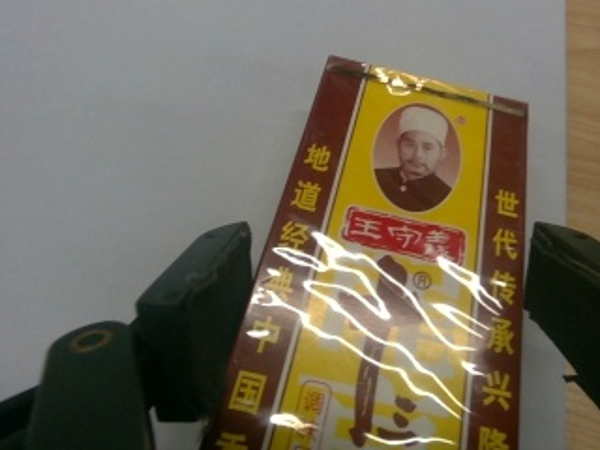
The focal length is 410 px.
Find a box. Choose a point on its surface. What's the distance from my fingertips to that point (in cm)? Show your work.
Where the fingertips would meet: pixel (385, 248), depth ~ 11.2 cm
Box: pixel (375, 360), depth ~ 8.2 cm
Ahead = object depth - fingertip depth = 8.2 - 11.2 = -3.0 cm
Right of the fingertips ~ -0.4 cm
Down from the fingertips ~ 2.1 cm
Total distance = sqrt(ahead**2 + right**2 + down**2) = sqrt((-3.0)**2 + (-0.4)**2 + 2.1**2) = 3.7 cm
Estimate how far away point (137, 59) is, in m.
0.138
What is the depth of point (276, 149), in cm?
12.8
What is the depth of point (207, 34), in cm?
14.5
